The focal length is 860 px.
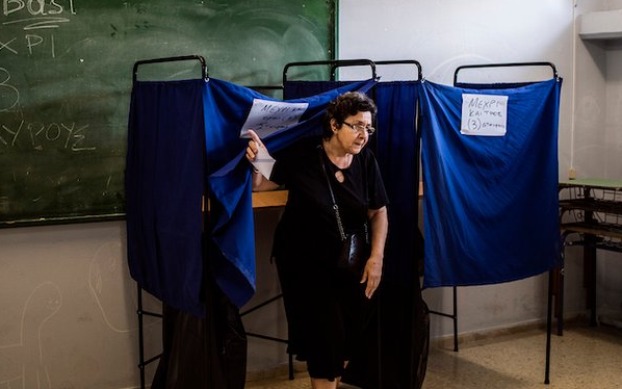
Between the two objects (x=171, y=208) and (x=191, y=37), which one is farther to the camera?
(x=191, y=37)

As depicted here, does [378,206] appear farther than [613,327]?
No

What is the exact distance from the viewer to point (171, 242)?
3.42m

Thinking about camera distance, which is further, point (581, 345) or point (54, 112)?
point (581, 345)

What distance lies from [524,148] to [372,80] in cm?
79

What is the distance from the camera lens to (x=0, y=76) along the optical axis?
12.0ft

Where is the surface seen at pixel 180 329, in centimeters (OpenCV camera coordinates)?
(-53, 55, 359)

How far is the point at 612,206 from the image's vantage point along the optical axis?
4890 millimetres

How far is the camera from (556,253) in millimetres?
4094

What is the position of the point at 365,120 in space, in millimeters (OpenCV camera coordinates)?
(212, -289, 3346)

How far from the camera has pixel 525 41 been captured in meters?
5.11

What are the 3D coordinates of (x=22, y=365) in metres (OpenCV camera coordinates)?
(-1.24, 0.73, 3.80)

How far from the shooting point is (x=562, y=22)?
17.2 feet

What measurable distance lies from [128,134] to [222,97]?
74 cm

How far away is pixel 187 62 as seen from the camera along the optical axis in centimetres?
403

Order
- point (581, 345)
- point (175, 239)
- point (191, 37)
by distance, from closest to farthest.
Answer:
point (175, 239) < point (191, 37) < point (581, 345)

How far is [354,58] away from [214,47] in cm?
84

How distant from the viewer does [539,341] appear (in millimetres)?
5003

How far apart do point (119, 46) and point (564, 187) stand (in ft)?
8.67

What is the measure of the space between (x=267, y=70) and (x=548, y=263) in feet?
5.38

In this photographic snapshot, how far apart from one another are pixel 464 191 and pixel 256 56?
1.21 m

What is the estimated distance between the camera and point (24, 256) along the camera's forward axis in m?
3.77

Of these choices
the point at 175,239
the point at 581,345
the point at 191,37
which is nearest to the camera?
the point at 175,239
